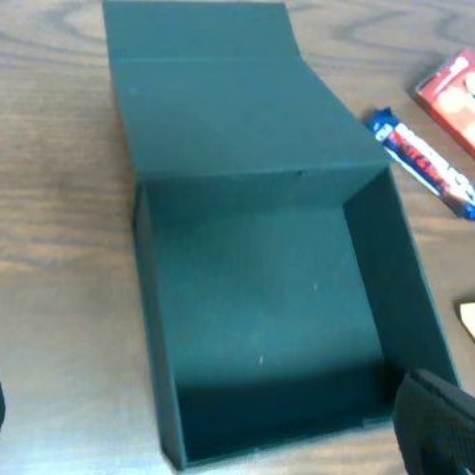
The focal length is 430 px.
Query: In a 1x2 grid whose cells are indexed by increasing x, which cell contains the blue Cadbury Dairy Milk bar, column 0 or column 1?
Result: Column 1
Query: Which side of the gripper, right or left, faces away from the blue Cadbury Dairy Milk bar in the camera image?
Result: Left
